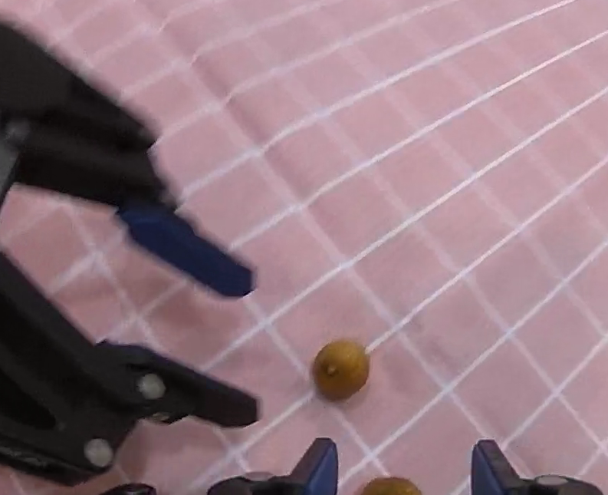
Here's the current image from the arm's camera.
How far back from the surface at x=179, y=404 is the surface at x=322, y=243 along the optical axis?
Roughly 11.2 cm
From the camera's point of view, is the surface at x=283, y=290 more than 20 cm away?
Yes
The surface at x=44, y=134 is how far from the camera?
Roughly 13.6 cm
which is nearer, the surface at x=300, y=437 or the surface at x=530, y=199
The surface at x=300, y=437
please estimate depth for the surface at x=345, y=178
Roughly 27.8 cm
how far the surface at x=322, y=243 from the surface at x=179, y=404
Roughly 12.7 cm
